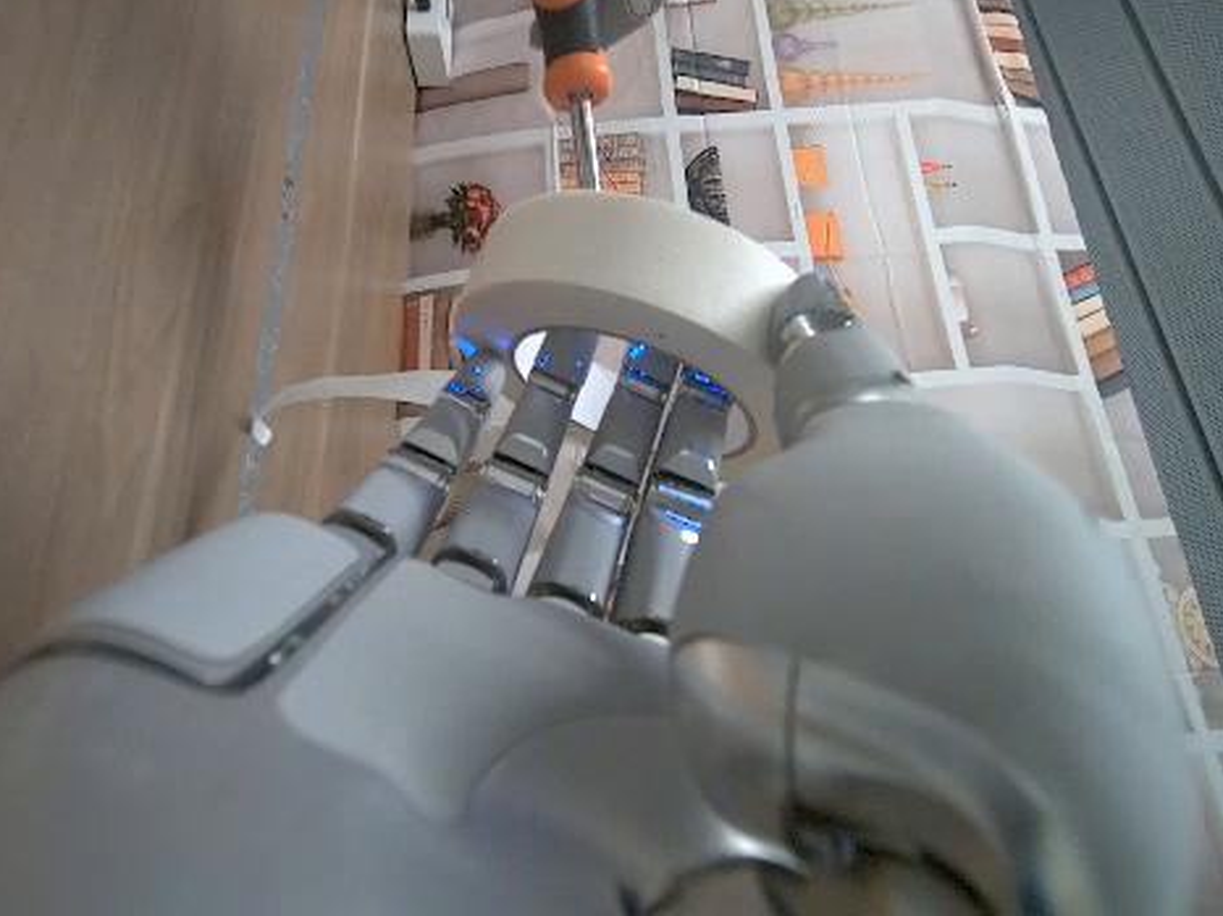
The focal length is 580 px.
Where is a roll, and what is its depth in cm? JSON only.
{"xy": [628, 261], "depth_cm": 12.2}
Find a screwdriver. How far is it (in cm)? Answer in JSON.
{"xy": [581, 66], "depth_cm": 25.6}
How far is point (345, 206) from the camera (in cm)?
51.0
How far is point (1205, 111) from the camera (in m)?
1.23
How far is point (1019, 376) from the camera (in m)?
0.67
